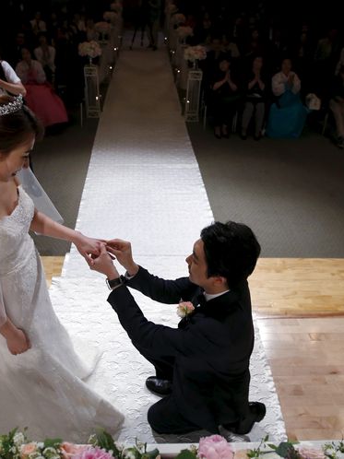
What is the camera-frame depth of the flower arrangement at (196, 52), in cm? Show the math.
Edges: (183, 53), (206, 53)
True size across the view ≈ 39.0 cm
Size in the image = 206 - 183 = 23 px
Focal length ≈ 420 px
Depth = focal length * true size / size in the image = 420 * 39.0 / 23 = 712.2 cm
